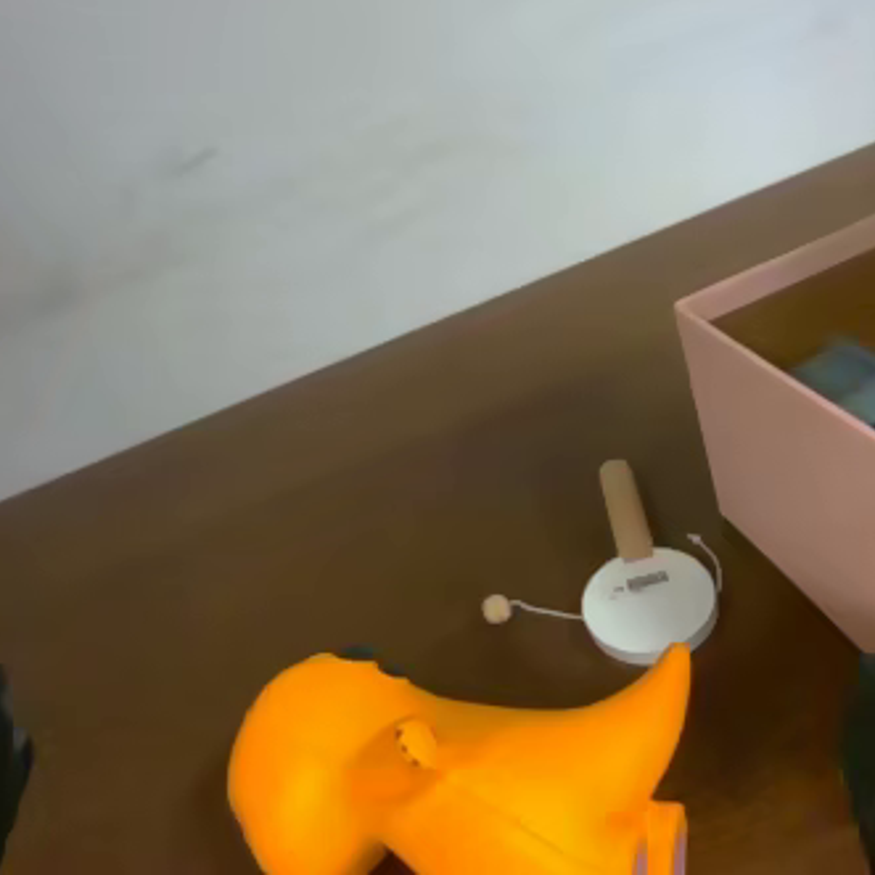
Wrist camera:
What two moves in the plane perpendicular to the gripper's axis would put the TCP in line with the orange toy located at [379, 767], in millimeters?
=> 16 millimeters left and 123 millimeters down
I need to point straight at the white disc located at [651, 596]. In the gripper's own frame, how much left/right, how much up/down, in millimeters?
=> 80 millimeters right and 137 millimeters down
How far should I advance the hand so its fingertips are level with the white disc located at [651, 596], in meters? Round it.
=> 0.19 meters
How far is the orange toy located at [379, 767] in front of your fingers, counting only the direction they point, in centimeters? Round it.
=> 10 centimeters
